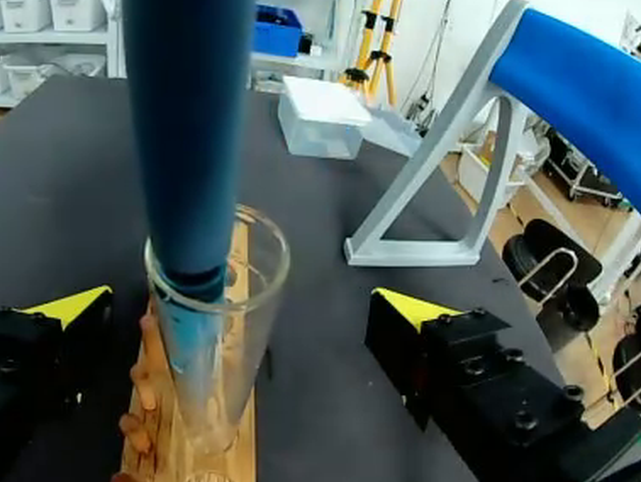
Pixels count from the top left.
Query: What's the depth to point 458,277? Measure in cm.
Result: 37.7 centimeters
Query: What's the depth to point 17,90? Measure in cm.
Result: 133.8 centimeters
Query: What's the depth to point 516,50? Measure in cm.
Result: 20.8 centimeters
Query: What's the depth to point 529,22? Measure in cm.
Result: 19.4 centimeters
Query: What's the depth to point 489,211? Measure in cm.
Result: 34.3 centimeters
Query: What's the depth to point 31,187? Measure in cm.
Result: 28.9 centimeters
